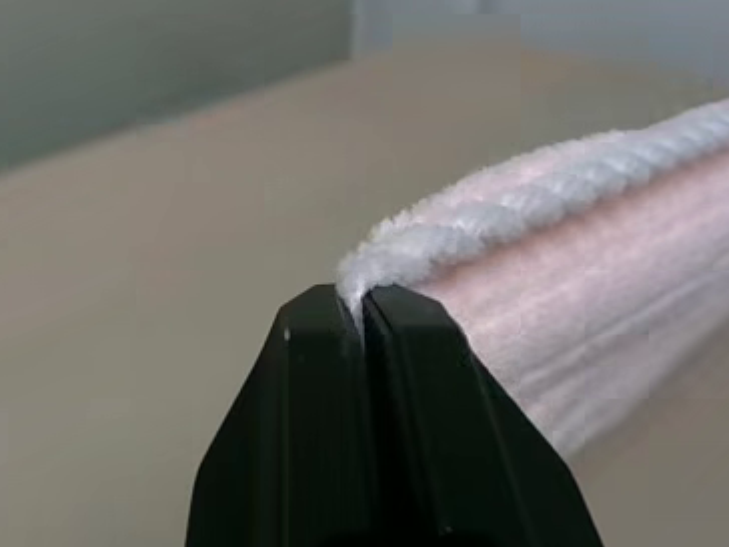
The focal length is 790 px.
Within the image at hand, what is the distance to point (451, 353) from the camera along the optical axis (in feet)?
0.25

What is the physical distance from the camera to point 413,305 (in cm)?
8.8

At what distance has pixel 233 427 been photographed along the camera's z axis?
7.1cm

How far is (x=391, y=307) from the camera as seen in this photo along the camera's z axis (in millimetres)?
86

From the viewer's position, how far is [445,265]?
10.5 centimetres

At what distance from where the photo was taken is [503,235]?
112 mm

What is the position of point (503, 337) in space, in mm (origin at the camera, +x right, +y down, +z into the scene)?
(19, 9, 115)

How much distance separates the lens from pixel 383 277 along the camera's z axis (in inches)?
3.72

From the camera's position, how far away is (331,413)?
2.70 inches

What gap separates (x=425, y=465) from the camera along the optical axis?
0.07 metres
